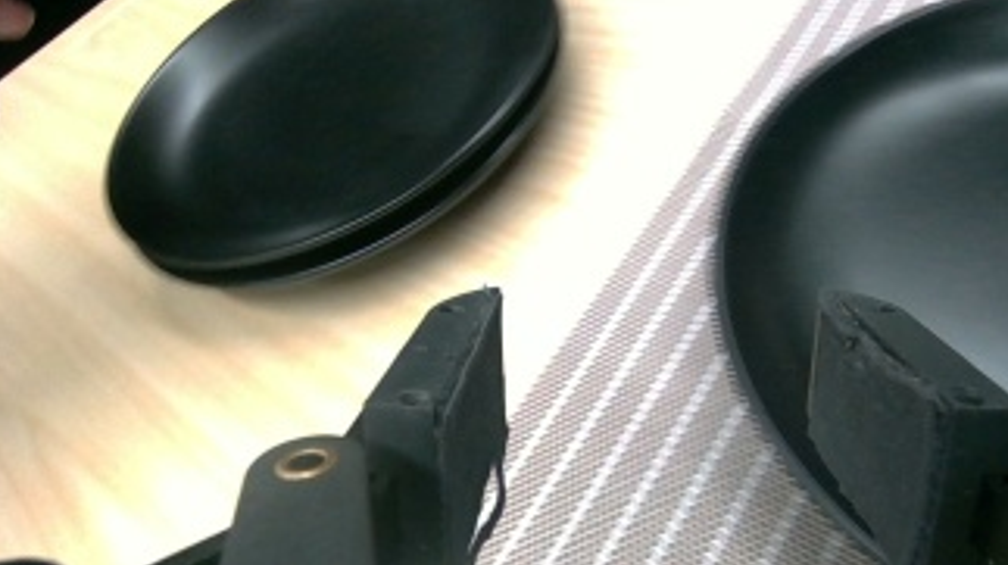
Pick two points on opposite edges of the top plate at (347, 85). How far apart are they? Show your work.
Real size ~ 20.8 cm
Edge pixels: (111, 176), (556, 13)
Size in pixels = sqrt((556 - 111)**2 + (176 - 13)**2) = 474 px
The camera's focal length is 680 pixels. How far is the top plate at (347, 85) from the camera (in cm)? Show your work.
Distance = focal length * real size / size in pixels = 680 * 20.8 / 474 = 29.8 cm
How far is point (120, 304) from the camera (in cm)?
30.3
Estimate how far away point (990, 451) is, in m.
0.068
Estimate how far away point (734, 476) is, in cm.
18.8
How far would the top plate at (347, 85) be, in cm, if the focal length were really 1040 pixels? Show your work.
Distance = focal length * real size / size in pixels = 1040 * 20.8 / 474 = 45.6 cm
